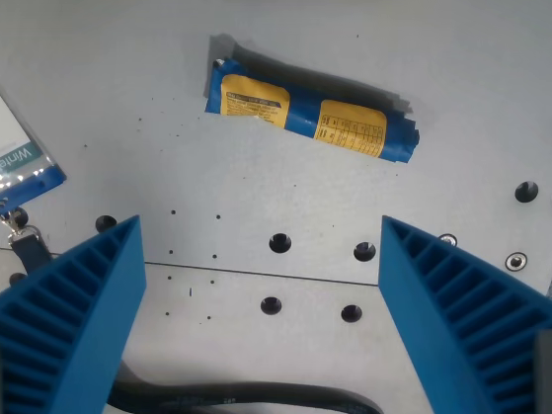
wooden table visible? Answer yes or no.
No.
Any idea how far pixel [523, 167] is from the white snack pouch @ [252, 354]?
The camera can't see the white snack pouch from here.
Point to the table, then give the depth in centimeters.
[459, 58], 43.6 centimeters
